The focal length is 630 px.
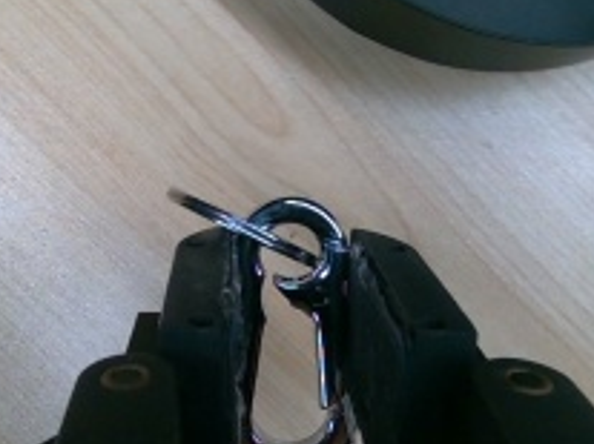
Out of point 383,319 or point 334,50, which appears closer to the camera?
point 383,319

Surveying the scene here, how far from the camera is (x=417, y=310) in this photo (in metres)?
0.080

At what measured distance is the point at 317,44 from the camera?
154 mm

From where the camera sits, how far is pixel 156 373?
7.1 cm

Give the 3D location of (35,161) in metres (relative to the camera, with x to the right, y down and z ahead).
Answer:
(-0.064, -0.015, 0.148)

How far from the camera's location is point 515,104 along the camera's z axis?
0.523ft

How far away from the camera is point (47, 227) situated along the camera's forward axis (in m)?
0.149

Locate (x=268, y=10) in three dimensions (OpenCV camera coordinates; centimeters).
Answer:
(-0.7, -5.1, 15.2)

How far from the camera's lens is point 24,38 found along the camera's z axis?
14.6 centimetres

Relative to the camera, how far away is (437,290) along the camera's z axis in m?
0.085

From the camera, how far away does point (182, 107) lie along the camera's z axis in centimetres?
15.1

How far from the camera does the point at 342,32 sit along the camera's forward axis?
154mm

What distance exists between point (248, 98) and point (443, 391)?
96mm

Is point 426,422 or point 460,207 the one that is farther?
point 460,207

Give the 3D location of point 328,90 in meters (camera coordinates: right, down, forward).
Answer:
(0.007, -0.032, 0.155)

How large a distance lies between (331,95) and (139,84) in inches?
1.83

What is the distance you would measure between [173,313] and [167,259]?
0.075 metres

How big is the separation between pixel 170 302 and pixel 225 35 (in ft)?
0.293

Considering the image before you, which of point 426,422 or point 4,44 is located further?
point 4,44

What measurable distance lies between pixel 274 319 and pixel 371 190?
0.040m

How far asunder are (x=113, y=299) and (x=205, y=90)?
0.184ft
